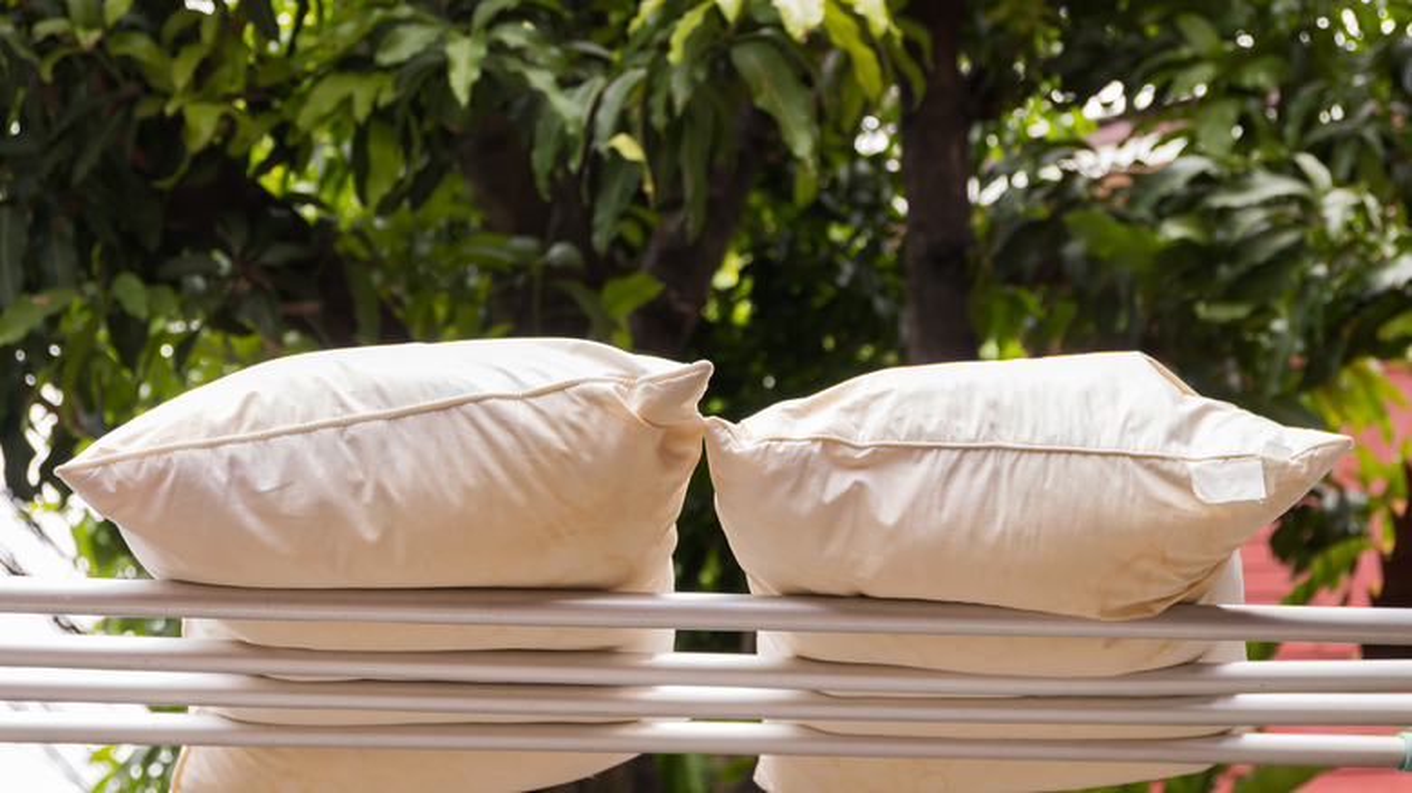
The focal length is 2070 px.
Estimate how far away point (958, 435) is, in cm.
151.4
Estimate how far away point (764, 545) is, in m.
1.523
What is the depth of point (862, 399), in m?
1.542
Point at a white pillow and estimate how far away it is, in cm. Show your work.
Location: (411, 469)
Endpoints: (75, 486), (699, 448)
Size in pixels = √((699 - 75)² + (486 - 448)²) = 625 px
Actual size ≈ 45.0 cm
Distance = focal length · actual size / size in pixels = 2070 · 45.0 / 625 = 149.0 cm
